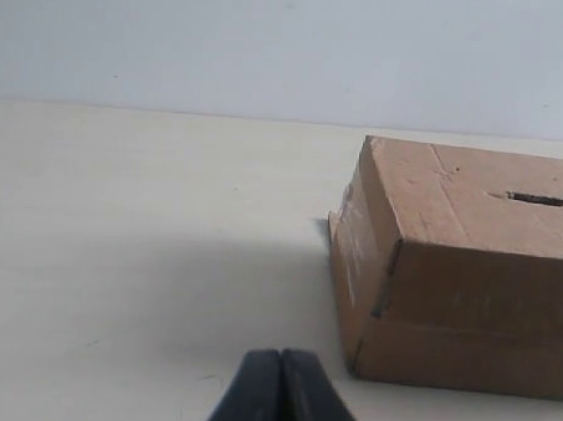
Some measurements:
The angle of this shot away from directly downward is 59°.
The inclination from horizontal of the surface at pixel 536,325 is 89°.
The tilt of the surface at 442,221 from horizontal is 2°.
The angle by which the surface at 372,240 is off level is 86°.
